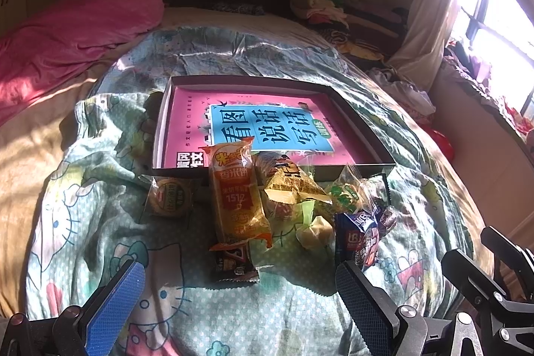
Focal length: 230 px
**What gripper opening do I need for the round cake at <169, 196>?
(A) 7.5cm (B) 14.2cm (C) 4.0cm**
C

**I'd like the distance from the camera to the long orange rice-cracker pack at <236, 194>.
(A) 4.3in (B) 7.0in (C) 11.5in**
B

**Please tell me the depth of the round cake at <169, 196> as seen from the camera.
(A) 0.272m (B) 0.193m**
B

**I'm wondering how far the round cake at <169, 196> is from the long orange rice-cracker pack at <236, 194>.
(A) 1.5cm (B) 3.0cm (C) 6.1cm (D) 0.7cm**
C

